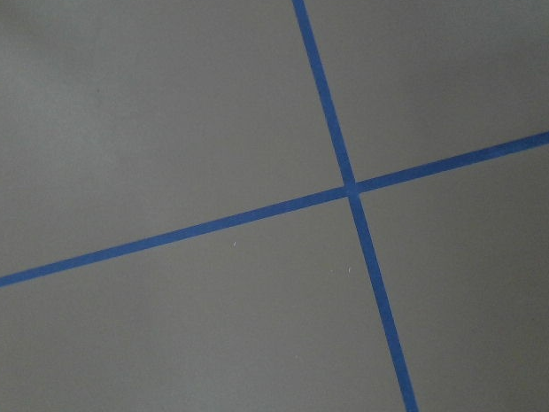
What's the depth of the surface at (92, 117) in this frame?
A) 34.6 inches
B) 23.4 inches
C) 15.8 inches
C)
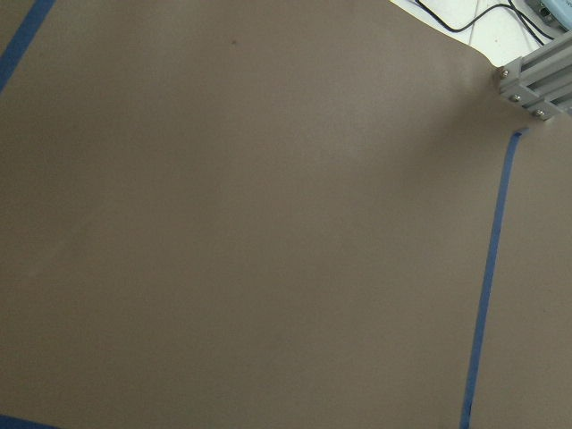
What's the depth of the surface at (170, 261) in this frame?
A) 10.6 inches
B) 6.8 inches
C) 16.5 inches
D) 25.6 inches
A)
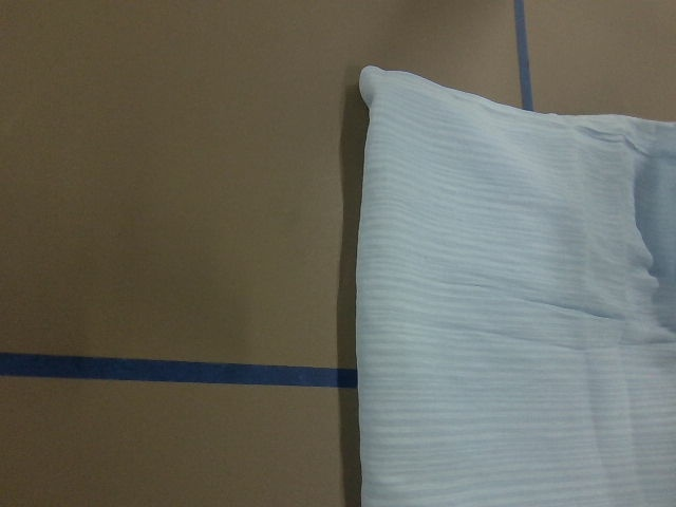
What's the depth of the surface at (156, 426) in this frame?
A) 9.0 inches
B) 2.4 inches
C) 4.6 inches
A)
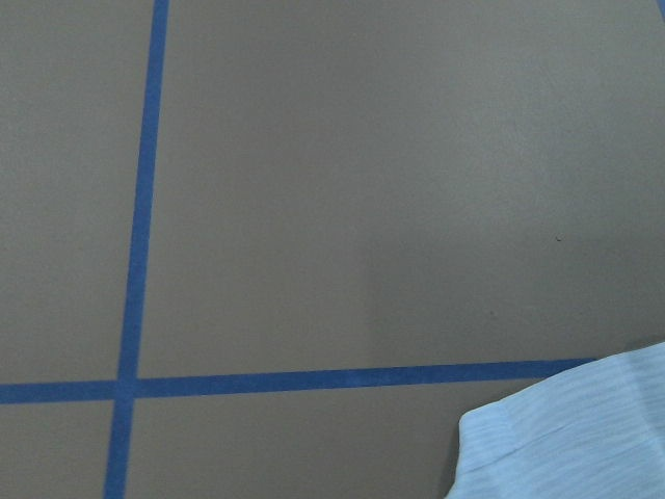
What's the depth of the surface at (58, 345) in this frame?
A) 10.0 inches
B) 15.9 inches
A)
